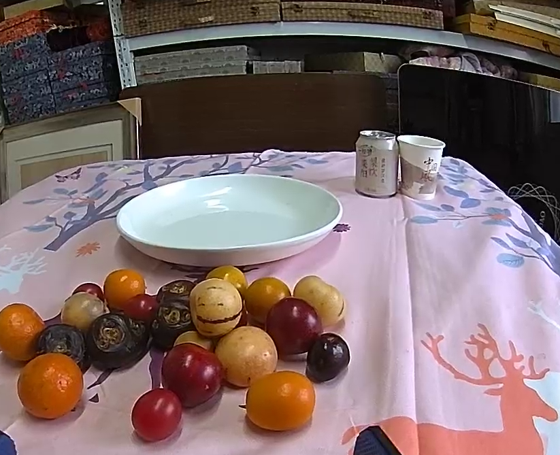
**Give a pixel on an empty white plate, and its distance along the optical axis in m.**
(230, 220), 0.517 m

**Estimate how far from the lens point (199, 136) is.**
about 1.392 m

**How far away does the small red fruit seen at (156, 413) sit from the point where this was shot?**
about 0.210 m

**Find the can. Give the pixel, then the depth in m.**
(376, 164), 0.597 m

